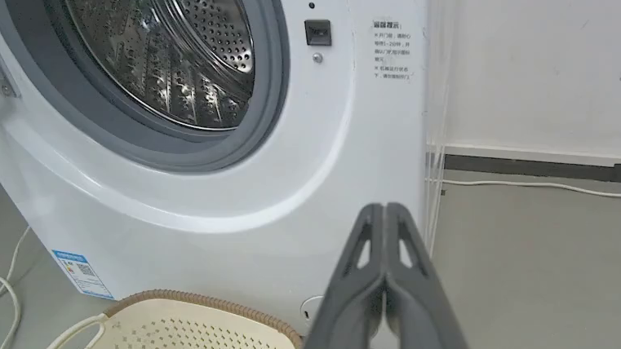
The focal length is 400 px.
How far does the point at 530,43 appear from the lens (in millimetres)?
774

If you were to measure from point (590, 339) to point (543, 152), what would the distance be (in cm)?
44.8

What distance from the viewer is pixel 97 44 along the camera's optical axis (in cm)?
60.9

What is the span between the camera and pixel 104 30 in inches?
23.96

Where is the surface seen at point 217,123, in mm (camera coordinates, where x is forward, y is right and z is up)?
(603, -127, 71)

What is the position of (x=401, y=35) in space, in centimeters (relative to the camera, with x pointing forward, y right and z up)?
(33.4, 7.6, 11.4)

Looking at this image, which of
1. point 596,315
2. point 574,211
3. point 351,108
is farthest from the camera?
point 574,211

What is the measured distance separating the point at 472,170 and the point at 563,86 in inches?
10.63

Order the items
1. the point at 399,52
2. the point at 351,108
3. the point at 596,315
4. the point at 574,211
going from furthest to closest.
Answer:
the point at 574,211
the point at 596,315
the point at 351,108
the point at 399,52

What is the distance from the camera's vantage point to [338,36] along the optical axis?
0.375 meters

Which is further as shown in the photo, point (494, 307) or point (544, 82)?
point (544, 82)

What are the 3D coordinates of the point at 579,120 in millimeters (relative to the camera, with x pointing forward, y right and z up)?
(800, 581, 124)

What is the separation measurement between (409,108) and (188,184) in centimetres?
31.7

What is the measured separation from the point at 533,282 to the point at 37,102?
808mm

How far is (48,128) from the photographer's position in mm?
588

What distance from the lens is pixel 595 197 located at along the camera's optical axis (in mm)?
811

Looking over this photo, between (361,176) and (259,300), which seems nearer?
(361,176)

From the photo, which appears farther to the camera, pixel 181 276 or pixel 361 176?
pixel 181 276

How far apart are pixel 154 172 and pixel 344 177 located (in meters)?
0.270

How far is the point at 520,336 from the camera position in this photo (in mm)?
589

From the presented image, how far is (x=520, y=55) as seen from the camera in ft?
2.601

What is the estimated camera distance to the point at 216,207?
55.0 cm

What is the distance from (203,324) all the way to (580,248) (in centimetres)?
70.7
